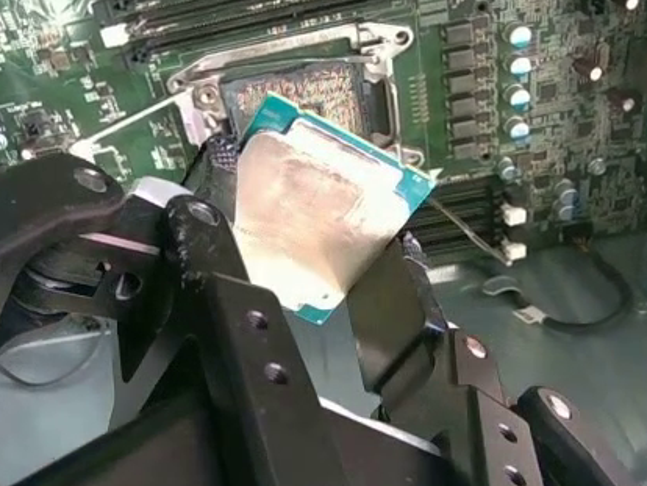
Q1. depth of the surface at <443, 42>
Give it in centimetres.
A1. approx. 25.8 centimetres

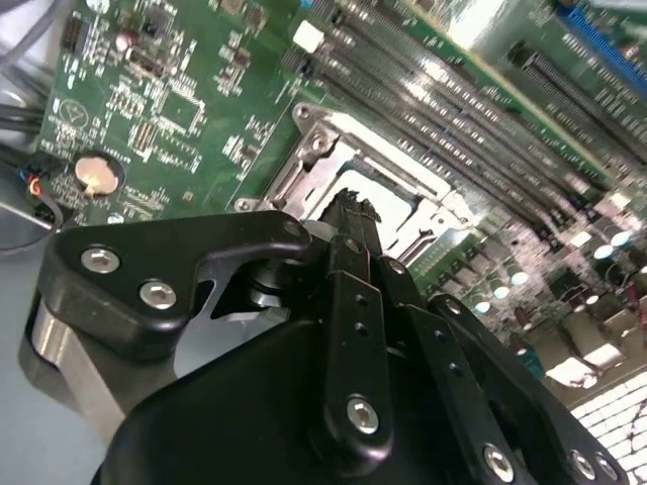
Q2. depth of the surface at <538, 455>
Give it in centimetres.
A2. approx. 8.1 centimetres

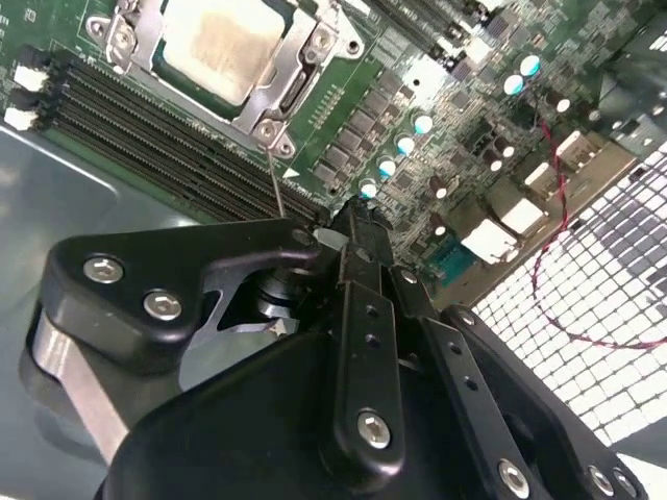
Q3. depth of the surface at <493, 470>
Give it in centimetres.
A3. approx. 6.3 centimetres

